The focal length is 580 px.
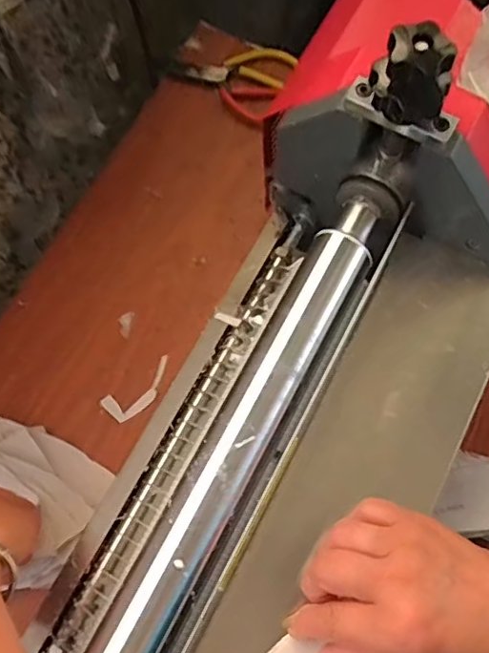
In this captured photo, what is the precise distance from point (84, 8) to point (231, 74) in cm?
19.0

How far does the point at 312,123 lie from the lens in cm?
41.2

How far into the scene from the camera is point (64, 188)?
850mm

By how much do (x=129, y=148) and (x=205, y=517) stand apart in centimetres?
50.4

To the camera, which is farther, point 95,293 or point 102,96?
point 102,96

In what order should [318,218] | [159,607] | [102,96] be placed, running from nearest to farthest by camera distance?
[159,607], [318,218], [102,96]

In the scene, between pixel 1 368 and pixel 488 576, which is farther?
pixel 1 368

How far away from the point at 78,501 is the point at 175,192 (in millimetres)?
357

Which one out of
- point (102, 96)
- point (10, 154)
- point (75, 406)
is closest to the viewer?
point (75, 406)

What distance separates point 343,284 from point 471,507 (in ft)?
0.84

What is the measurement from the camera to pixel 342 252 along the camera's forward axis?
1.302ft

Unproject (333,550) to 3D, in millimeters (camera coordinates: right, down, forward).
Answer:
(49, 123, 304)

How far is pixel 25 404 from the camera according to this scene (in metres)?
0.60

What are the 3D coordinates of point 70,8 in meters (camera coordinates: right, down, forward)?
(-0.197, -0.361, 0.739)

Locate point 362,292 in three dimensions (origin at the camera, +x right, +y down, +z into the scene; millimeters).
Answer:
(82, -22, 397)

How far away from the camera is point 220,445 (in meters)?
0.35

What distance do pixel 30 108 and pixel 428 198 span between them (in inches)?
19.12

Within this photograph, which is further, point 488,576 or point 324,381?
point 324,381

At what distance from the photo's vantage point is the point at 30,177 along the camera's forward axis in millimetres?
776

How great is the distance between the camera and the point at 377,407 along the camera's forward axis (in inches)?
15.39

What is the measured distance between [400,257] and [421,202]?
0.134 feet

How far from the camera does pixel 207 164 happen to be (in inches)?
27.80

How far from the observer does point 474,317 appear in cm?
41.2
